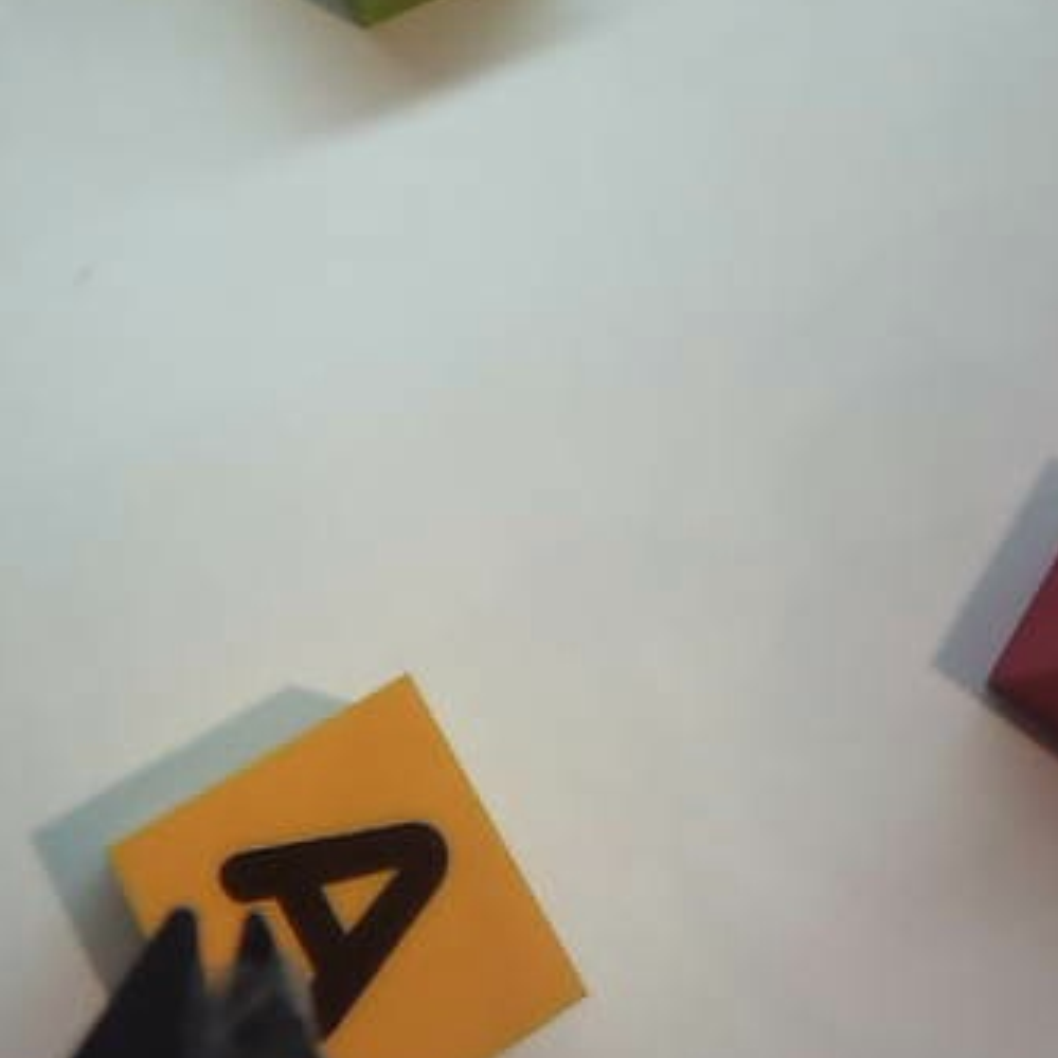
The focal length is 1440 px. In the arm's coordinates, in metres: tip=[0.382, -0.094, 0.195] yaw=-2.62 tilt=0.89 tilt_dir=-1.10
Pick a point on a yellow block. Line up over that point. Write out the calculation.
Yellow block: pixel (351, 834)
Spot straight below the gripper: (228, 974)
Error right in the picture ~ 0.016 m
Error up in the picture ~ 0.018 m
Picture right, in the arm's axes = (cos(yaw), sin(yaw)) = (cos(-2.62), sin(-2.62)) = (-0.867, -0.498)
Picture up, in the arm's axes = (-sin(yaw), cos(yaw)) = (0.498, -0.867)
Move = error right * picture right + error up * picture up = 0.016 * (-0.867, -0.498) + 0.018 * (0.498, -0.867) = (-0.005, -0.024) m
Goal = tip + move = (0.382, -0.094) + (-0.005, -0.024) = (0.377, -0.118) m
Length of the move = sqrt((-0.005)**2 + (-0.024)**2) = 0.025 m
Lined up before moving (within 0.02 m)? 0.025 >= 0.02, so no
